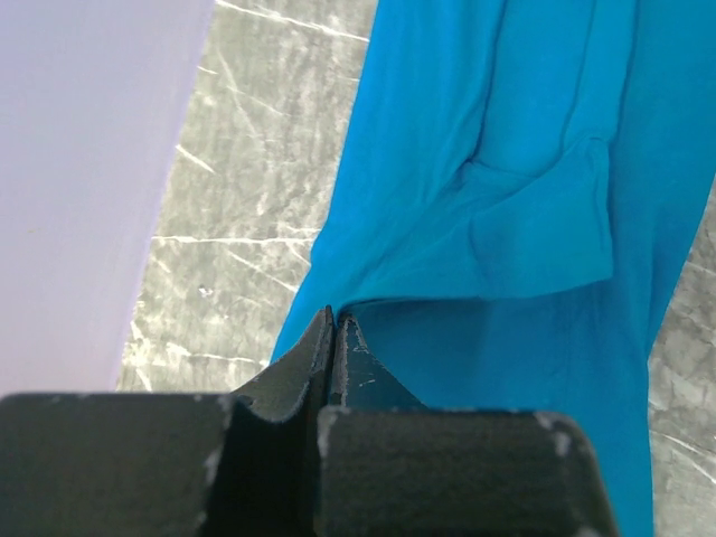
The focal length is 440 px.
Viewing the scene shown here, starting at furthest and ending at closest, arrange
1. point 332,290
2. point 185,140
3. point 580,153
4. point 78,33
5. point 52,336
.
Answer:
1. point 185,140
2. point 52,336
3. point 78,33
4. point 332,290
5. point 580,153

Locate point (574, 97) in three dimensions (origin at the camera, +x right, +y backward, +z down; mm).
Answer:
(130, -259, -104)

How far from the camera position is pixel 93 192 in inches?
14.87

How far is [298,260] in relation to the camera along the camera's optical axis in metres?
0.340

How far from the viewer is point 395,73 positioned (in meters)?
0.314

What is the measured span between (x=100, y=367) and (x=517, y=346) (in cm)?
38.0

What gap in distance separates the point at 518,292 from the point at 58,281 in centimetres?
36.6

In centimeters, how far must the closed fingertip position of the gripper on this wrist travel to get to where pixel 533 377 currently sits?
14.5

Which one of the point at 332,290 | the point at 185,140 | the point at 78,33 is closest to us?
the point at 332,290

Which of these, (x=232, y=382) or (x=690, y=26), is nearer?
(x=690, y=26)

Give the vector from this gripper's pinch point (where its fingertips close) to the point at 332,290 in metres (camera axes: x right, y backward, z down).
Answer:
(-0.010, -0.152, -0.005)

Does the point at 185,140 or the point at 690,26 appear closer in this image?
the point at 690,26

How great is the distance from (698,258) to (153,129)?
1.419 ft

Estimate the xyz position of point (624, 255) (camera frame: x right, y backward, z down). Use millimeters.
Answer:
(143, -232, -8)

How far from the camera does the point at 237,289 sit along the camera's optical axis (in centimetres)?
36.5

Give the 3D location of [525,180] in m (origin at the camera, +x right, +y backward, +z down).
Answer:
(0.102, -0.264, -0.055)

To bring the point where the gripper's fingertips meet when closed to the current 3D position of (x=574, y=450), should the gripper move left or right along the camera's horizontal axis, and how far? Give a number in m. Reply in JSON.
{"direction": "right", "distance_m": 0.022}

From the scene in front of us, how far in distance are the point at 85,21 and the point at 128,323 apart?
262 mm

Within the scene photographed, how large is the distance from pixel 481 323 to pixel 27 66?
36.8cm

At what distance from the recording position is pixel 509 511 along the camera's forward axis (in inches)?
1.13

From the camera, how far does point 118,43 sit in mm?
368

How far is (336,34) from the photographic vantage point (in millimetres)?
352

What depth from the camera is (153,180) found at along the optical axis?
1.383ft

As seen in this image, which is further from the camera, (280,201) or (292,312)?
(280,201)

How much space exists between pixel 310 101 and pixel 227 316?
19.0 centimetres

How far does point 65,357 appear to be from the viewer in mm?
387

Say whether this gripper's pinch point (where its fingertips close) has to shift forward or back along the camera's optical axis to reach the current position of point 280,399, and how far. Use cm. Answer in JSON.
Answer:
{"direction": "back", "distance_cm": 7.3}
